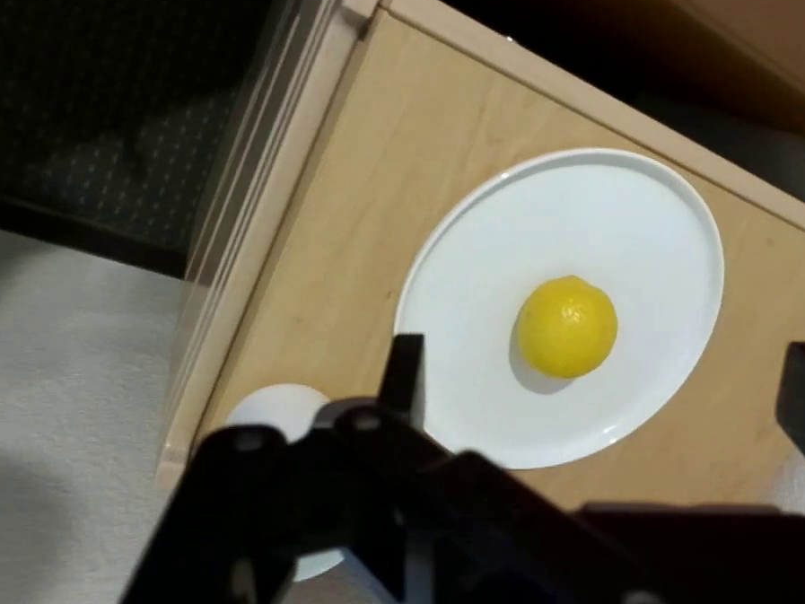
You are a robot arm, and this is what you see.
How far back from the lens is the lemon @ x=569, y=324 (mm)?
approx. 438 millimetres
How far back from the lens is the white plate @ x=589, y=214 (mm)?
approx. 461 millimetres
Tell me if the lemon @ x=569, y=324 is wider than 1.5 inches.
yes
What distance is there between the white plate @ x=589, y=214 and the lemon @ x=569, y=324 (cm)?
approx. 8 centimetres
